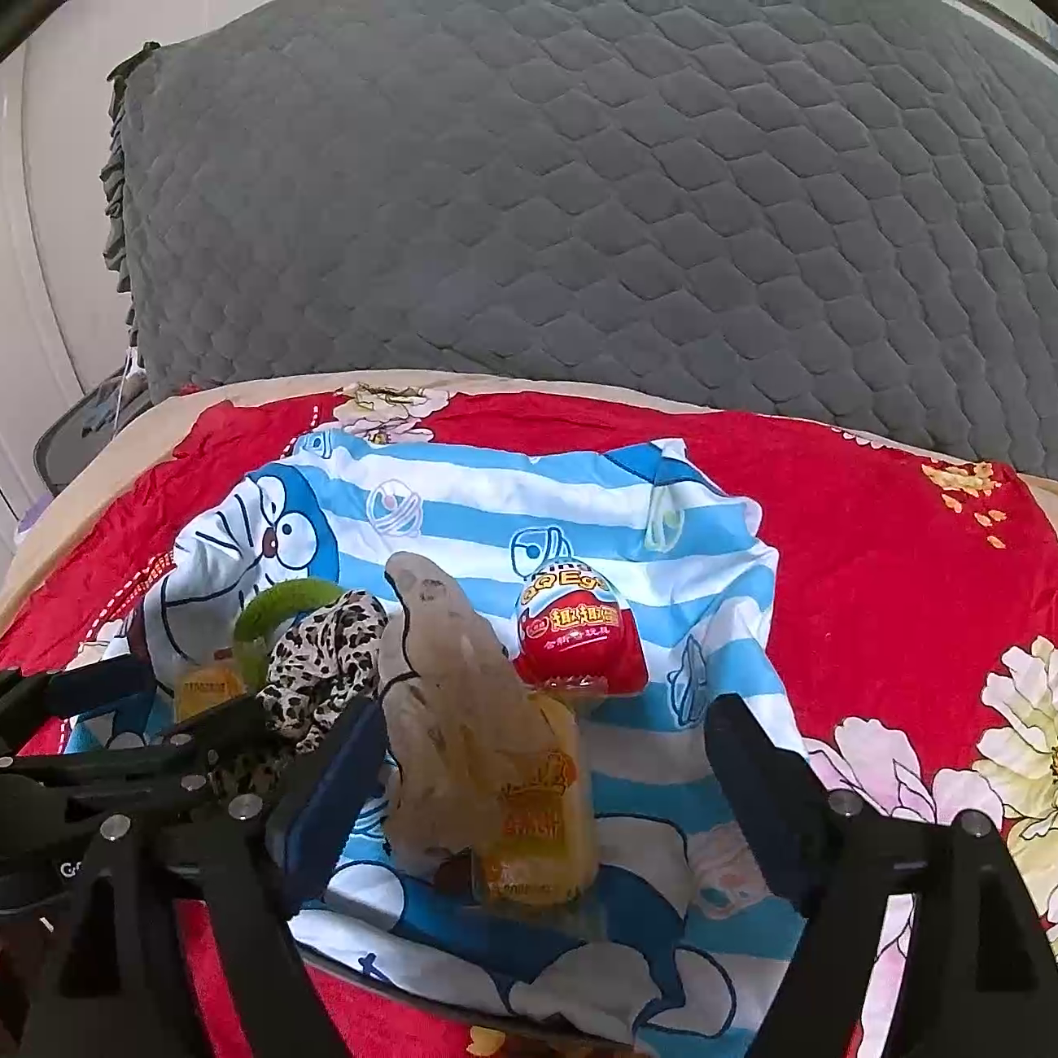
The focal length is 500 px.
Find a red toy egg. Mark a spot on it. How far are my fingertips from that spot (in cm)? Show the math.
Where the fingertips would meet: at (554, 706), depth ≈ 12.9 cm
Red toy egg: at (579, 636), depth ≈ 19.2 cm
Ahead = object depth - fingertip depth = 19.2 - 12.9 = 6.3 cm
Right of the fingertips ≈ 1.0 cm
Down from the fingertips ≈ -1.0 cm
Distance = sqrt(ahead^2 + right^2 + down^2) = sqrt(6.3^2 + 1.0^2 + (-1.0)^2) = 6.5 cm
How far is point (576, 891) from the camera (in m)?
0.14
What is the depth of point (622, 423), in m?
0.37
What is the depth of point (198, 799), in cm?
8.7
